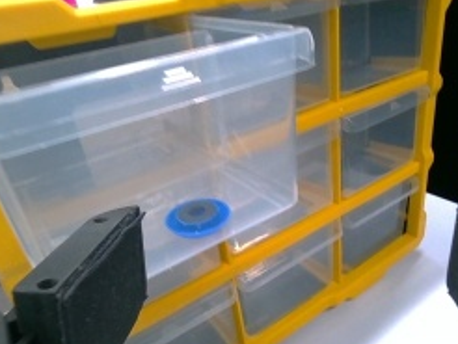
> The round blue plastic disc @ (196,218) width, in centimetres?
It measures about 1.6 cm.
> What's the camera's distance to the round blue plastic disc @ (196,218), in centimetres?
I'd say 16.5 cm.
